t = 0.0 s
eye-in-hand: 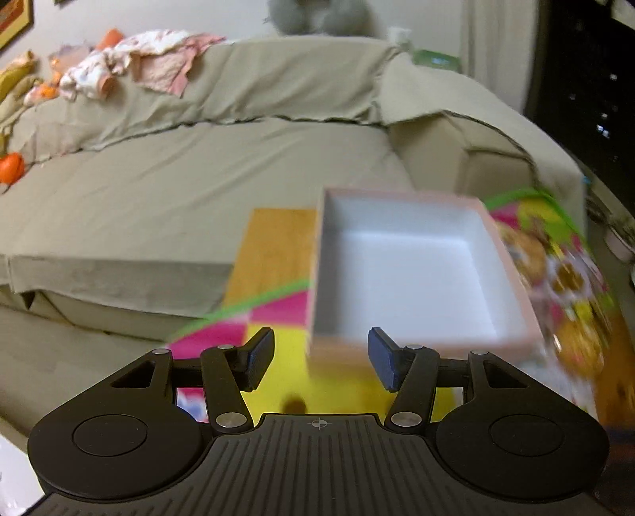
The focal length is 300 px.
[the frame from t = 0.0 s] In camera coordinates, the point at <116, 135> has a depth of 665 millimetres.
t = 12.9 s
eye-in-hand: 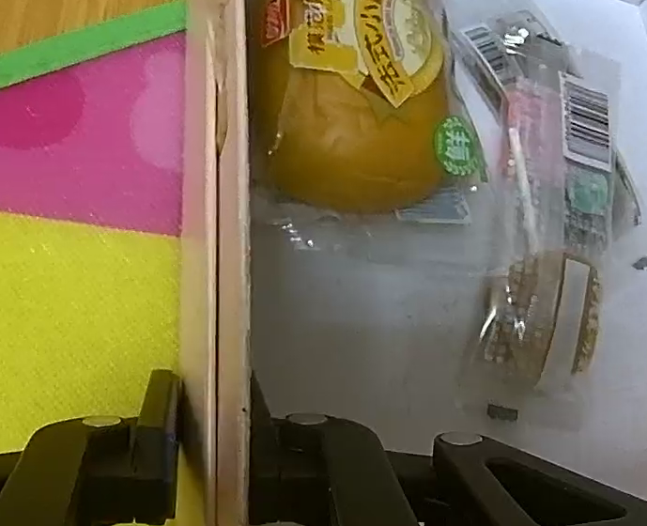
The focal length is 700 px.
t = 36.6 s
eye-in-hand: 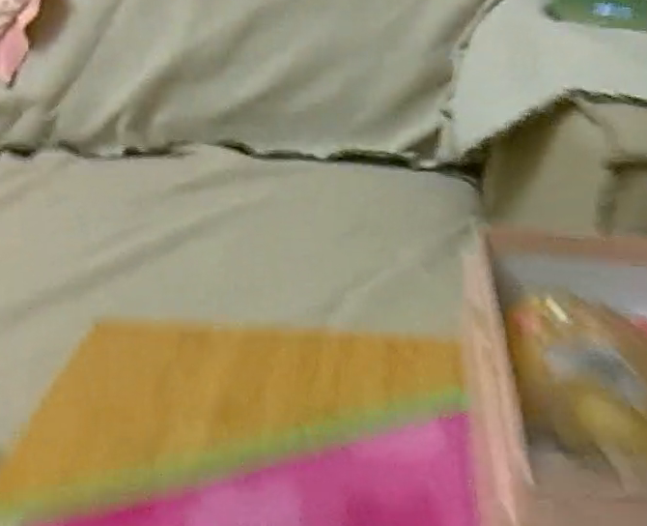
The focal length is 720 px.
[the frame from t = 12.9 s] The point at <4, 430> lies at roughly 123 millimetres from the camera.
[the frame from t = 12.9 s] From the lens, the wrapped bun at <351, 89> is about 155 millimetres away.
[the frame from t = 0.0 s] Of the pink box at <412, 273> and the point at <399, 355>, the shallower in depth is the point at <399, 355>.
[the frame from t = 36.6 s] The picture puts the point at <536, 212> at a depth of 529 millimetres.
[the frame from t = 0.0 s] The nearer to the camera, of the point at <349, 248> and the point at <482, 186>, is the point at <349, 248>.
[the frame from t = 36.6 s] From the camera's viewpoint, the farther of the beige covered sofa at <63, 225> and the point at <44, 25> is the point at <44, 25>.
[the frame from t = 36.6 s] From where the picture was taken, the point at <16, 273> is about 643 millimetres away.
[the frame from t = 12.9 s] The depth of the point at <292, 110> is 153 millimetres.
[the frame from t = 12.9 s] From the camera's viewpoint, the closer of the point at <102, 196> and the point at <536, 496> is the point at <536, 496>.
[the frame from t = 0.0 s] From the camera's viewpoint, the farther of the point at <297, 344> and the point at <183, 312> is the point at <183, 312>.
